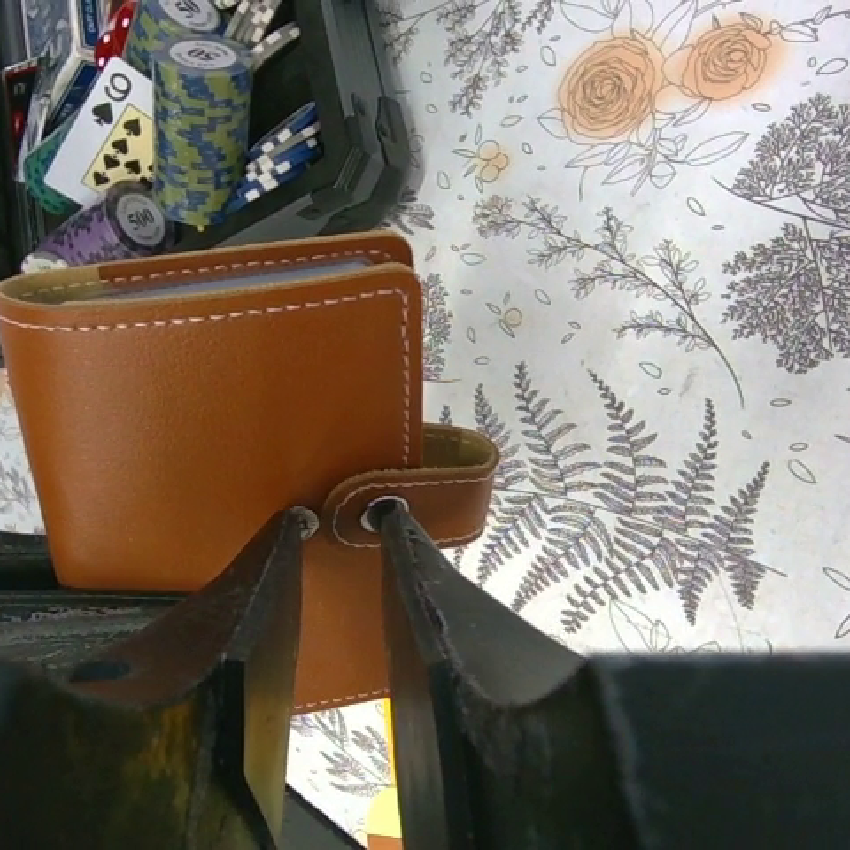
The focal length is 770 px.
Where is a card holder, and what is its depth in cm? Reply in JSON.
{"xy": [215, 367], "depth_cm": 13.0}
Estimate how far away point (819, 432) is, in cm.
24.6
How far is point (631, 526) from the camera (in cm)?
27.9
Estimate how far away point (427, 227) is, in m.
0.334
